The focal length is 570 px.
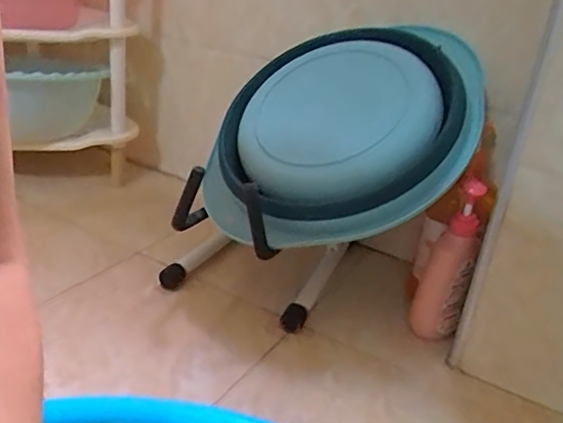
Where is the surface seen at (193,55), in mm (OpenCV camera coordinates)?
(-170, -303, 1100)

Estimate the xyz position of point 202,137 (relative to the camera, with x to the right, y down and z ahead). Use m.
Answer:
(-0.160, -0.151, 1.150)

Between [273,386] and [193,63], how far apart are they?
671mm

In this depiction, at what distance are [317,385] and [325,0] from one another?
594 mm

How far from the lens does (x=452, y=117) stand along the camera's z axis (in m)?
0.694

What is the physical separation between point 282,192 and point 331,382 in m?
0.247

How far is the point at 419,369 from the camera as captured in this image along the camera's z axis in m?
0.731

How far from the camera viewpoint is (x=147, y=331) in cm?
73.9

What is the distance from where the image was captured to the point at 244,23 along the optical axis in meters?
1.008

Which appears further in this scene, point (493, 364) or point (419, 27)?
point (419, 27)

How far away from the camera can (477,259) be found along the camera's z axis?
716 mm

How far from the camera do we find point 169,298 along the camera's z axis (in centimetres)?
82.0

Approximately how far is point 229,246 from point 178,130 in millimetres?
308

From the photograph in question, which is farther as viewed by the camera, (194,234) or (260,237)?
(194,234)

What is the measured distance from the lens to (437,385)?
0.706 meters

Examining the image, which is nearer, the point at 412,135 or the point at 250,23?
the point at 412,135

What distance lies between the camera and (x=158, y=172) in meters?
1.272

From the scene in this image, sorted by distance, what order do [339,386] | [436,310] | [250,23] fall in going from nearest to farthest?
[339,386]
[436,310]
[250,23]

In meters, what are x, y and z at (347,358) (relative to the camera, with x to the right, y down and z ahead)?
(0.086, 0.191, 0.737)

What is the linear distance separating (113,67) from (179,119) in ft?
0.590

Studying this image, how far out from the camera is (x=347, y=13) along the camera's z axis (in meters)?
0.896

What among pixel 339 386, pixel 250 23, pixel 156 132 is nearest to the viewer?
pixel 339 386

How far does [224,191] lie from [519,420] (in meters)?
0.465
